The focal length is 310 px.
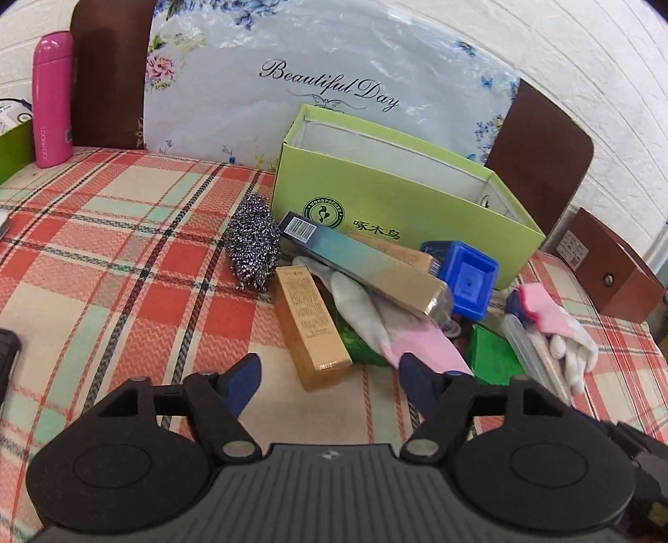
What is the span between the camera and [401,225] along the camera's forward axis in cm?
27.2

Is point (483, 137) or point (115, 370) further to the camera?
point (483, 137)

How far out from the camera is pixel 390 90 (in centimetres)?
32.4

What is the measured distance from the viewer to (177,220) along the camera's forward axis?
25.9 centimetres

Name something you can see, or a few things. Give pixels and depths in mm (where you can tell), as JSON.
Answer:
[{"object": "steel-wool scourer", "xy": [252, 246], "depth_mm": 217}, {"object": "pink flask", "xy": [52, 100]}, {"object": "open light-green cardboard box", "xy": [401, 208], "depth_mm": 258}, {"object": "orange rectangular carton", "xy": [311, 326], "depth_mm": 185}]

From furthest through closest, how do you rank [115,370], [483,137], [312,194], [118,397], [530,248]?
[483,137]
[530,248]
[312,194]
[115,370]
[118,397]

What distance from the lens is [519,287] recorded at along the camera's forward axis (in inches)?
11.16

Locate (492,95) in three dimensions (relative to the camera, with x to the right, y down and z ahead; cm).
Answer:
(21.9, -25.0, 31.8)

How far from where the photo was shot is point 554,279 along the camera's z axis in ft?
1.305

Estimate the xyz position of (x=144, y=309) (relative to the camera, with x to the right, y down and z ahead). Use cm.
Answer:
(-12.9, 1.9, 18.8)

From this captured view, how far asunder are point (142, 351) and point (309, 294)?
117 mm

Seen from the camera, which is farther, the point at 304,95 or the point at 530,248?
the point at 304,95

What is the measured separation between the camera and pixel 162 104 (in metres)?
0.315

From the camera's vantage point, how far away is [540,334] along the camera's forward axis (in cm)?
24.0

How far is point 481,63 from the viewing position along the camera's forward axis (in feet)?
0.948

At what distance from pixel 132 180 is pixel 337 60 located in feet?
0.903

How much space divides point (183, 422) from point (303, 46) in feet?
1.255

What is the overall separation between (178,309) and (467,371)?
20.7 centimetres
